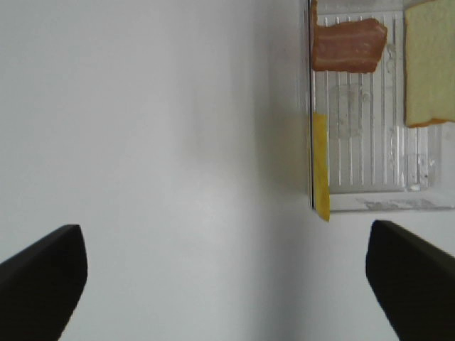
Query: Where should a robot be, left or right of the bacon seen at (350, 46), to push it away from the side edge of the picture it's nearest?
[1] left
[2] right
Result: [2]
Query: A horizontal scan of the image sees the bread slice seen at (430, 20) before the bacon seen at (350, 46). At which edge, right or left, does the scan finish?
[1] left
[2] right
Result: [1]
Query: If this image were displayed mirrored, would the bread slice seen at (430, 20) show up on the right or left half?
[1] left
[2] right
Result: [1]
